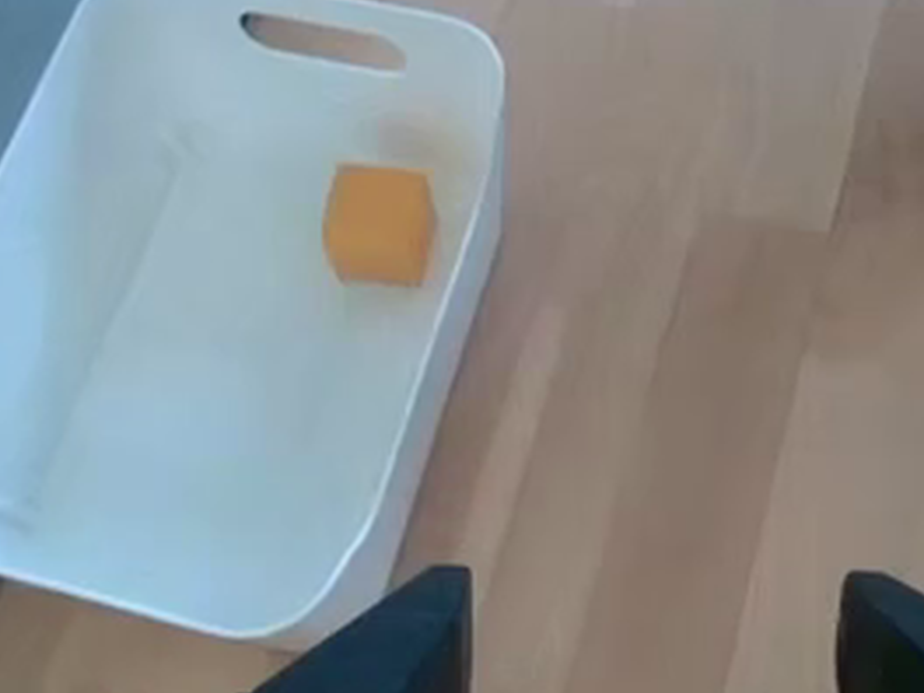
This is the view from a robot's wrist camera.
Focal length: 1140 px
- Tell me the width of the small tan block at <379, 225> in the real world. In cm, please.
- About 3.7cm, judging by the image.
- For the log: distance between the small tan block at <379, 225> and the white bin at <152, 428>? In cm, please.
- approx 10.7cm
